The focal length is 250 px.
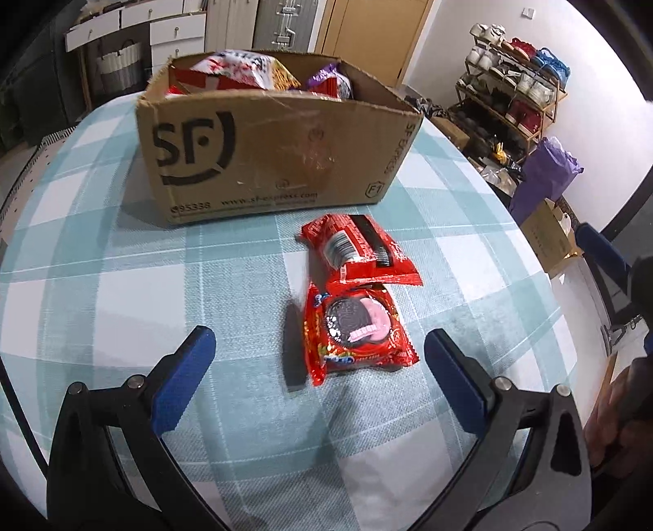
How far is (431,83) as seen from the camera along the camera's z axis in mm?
1766

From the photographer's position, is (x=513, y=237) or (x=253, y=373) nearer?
(x=253, y=373)

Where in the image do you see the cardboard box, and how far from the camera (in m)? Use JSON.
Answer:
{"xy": [269, 155], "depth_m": 0.145}

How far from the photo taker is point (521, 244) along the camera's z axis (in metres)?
0.28

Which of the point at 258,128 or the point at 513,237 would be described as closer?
the point at 258,128

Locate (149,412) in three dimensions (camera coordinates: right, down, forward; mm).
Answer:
(-50, 46, 51)

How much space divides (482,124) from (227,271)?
1.85m

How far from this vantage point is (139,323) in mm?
134

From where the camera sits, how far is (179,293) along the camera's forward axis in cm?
15.3

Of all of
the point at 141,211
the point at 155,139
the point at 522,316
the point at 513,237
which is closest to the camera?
the point at 155,139

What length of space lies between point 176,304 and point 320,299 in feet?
0.32

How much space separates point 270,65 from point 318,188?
0.12 metres

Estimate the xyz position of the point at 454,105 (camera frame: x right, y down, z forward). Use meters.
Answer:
(0.990, -1.101, 1.397)

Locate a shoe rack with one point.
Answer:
[514,94]

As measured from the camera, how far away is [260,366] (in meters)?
0.14

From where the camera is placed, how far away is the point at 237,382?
0.432 ft

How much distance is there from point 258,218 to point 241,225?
0.02 m

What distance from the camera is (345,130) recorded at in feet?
0.48

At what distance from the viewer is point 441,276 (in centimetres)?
20.8
